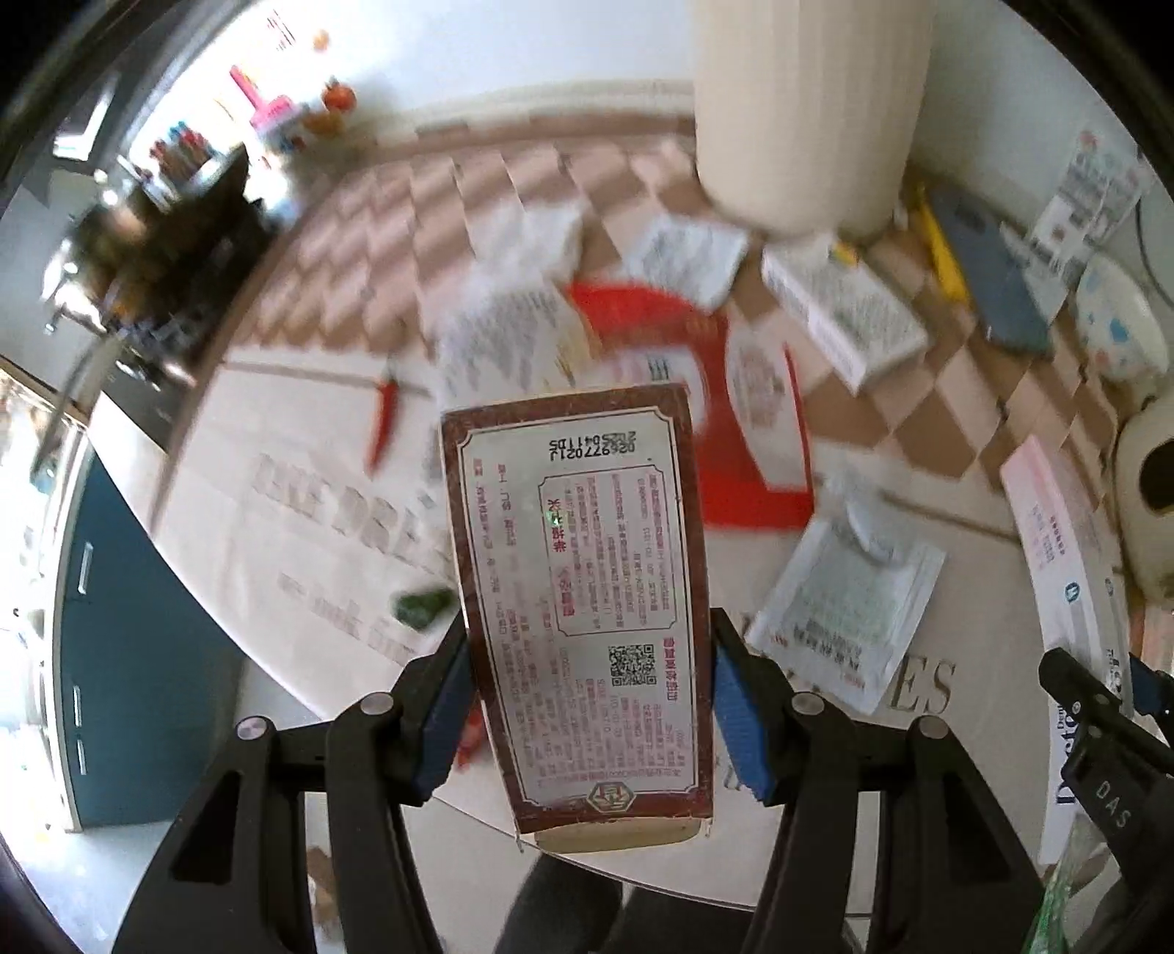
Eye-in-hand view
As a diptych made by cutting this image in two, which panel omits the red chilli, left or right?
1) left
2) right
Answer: 2
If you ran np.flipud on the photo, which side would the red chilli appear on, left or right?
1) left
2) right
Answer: 1
